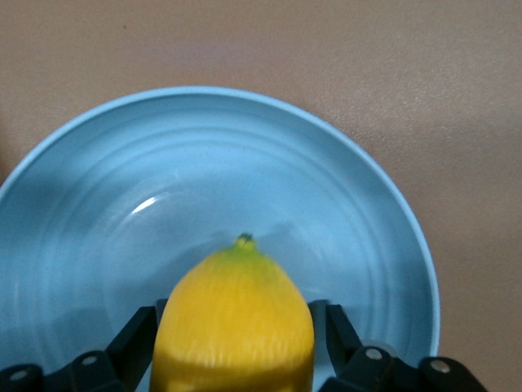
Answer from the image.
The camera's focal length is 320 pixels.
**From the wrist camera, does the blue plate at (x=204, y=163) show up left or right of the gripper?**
Left

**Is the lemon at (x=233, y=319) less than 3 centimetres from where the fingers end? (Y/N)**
N

